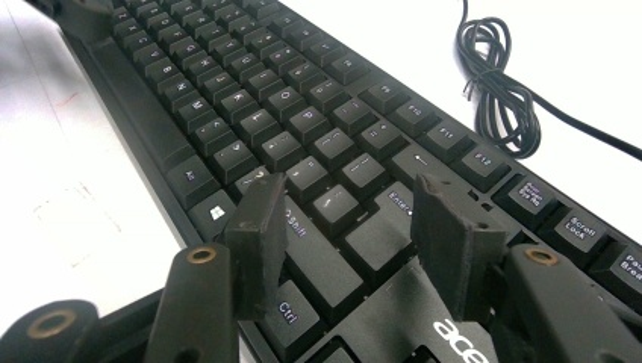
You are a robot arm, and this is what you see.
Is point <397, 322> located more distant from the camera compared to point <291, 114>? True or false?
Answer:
false
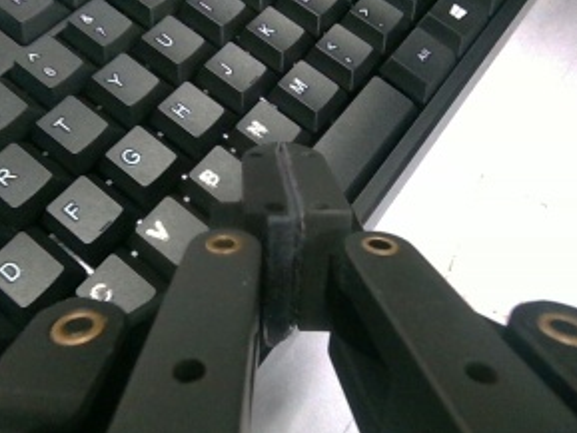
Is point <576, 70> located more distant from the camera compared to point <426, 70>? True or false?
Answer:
true
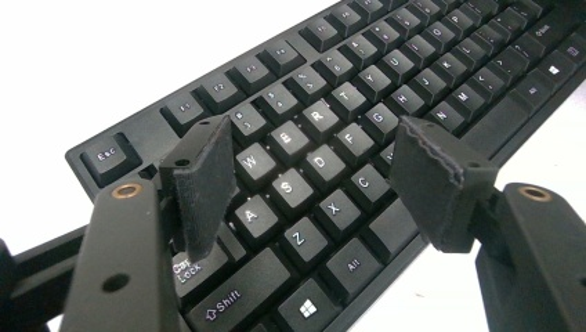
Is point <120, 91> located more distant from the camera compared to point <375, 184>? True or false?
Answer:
true
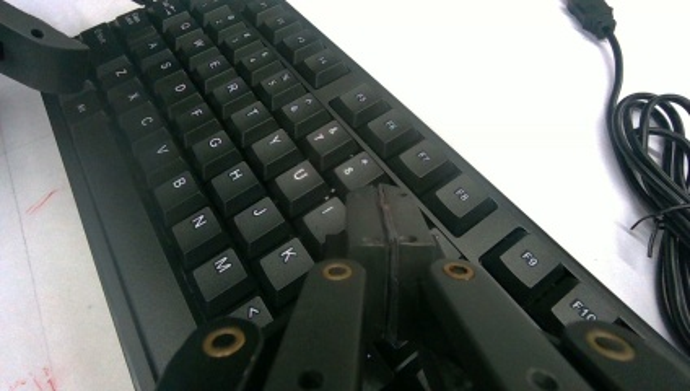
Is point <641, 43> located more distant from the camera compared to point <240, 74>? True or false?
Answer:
true
